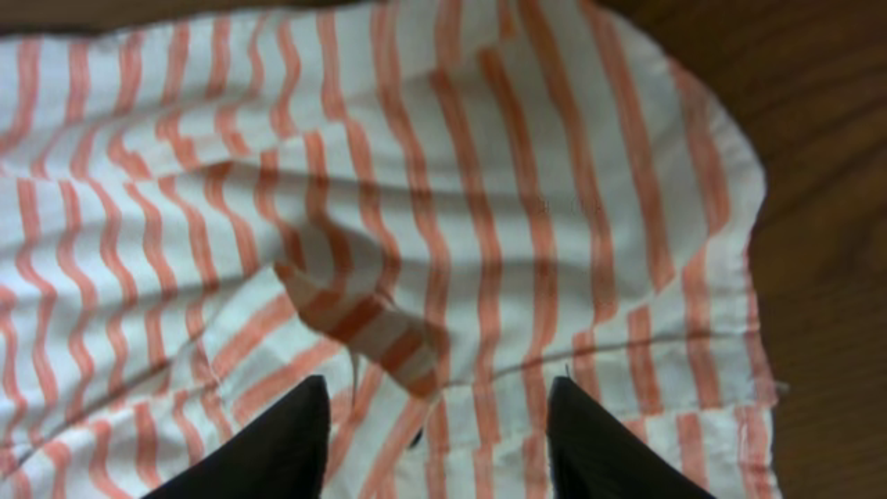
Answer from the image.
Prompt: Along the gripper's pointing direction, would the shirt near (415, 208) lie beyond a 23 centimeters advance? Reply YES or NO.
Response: NO

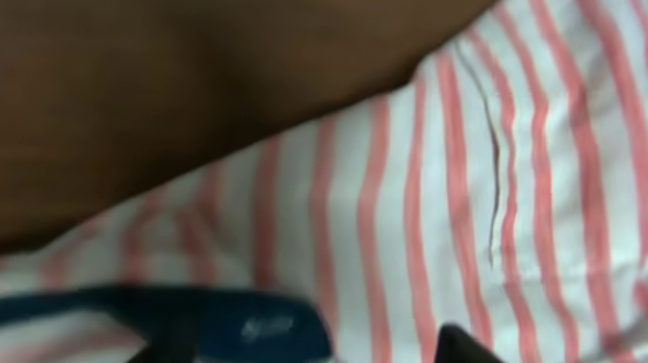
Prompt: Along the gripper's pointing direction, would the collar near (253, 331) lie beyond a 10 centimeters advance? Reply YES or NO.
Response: NO

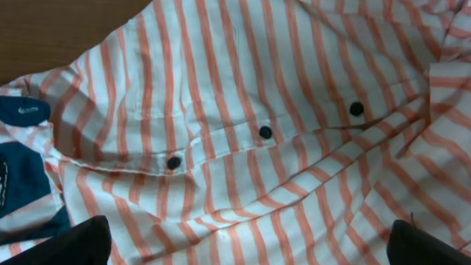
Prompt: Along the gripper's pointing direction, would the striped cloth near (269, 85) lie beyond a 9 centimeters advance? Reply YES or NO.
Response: YES

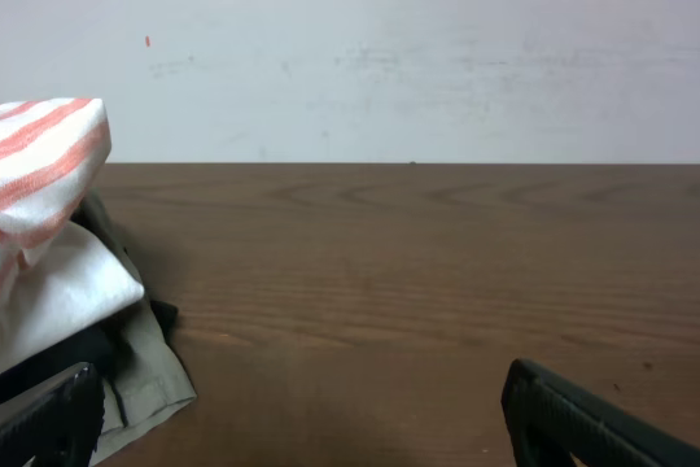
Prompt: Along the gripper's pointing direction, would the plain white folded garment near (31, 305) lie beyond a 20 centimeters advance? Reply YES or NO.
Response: NO

